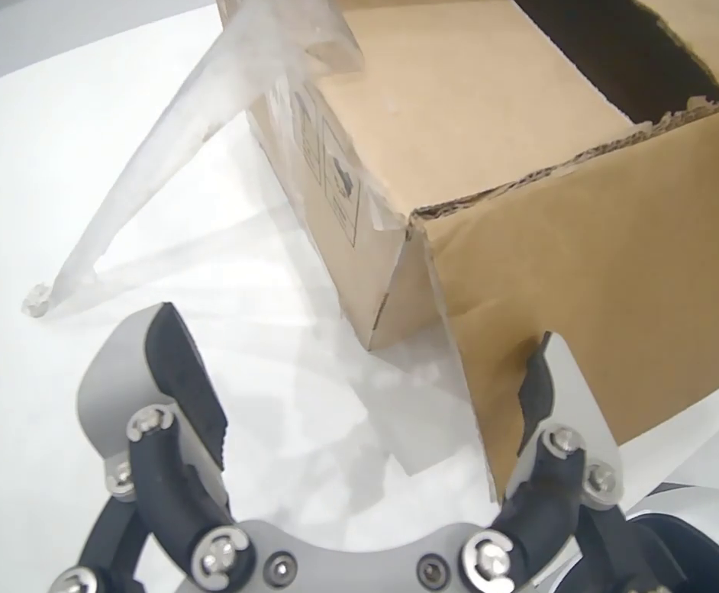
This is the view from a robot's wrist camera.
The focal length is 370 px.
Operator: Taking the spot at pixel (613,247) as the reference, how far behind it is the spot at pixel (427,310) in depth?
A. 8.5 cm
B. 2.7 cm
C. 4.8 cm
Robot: A
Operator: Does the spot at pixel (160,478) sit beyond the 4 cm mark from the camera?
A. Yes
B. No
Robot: A
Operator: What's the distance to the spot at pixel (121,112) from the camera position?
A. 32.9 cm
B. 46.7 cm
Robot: A
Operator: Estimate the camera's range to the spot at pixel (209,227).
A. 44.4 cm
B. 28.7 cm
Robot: B
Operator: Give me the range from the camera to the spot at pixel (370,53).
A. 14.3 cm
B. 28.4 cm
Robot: A
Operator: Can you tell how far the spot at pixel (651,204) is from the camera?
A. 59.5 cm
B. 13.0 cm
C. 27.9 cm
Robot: B
